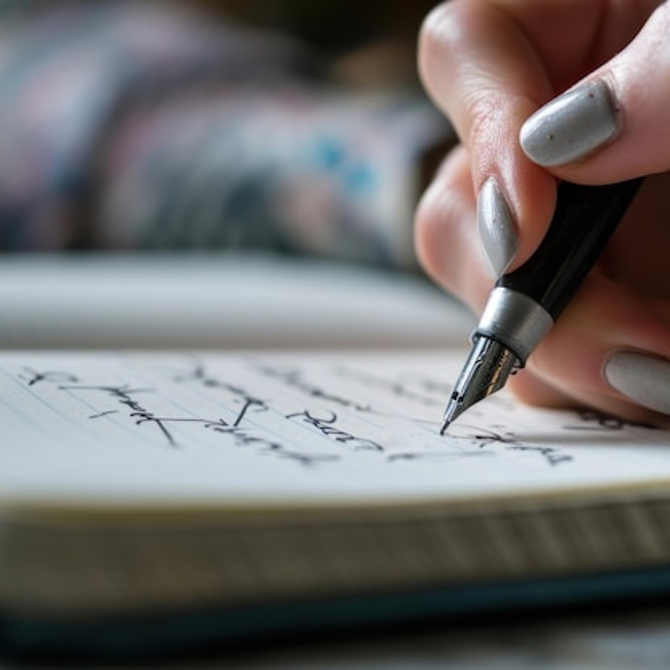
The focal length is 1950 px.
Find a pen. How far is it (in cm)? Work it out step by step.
Pixel: (539, 290)
Endpoints: (439, 431), (638, 177)
Span in pixels = sqrt((638 - 439)^2 + (431 - 177)^2) = 323 px
True span: about 4.5 cm
Depth = focal length * true span / span in pixels = 1950 * 4.5 / 323 = 27.2 cm
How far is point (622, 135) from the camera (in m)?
0.258
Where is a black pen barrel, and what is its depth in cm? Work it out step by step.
Pixel: (571, 243)
Endpoints: (532, 298), (638, 177)
Span in pixels = sqrt((638 - 532)^2 + (298 - 177)^2) = 161 px
True span: about 2.3 cm
Depth = focal length * true span / span in pixels = 1950 * 2.3 / 161 = 27.9 cm
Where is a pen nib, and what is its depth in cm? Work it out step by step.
Pixel: (479, 376)
Endpoints: (439, 433), (503, 344)
Span in pixels = sqrt((503 - 439)^2 + (433 - 344)^2) = 110 px
True span: about 1.5 cm
Depth = focal length * true span / span in pixels = 1950 * 1.5 / 110 = 26.6 cm
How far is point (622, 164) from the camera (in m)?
0.263
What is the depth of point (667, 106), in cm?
25.4
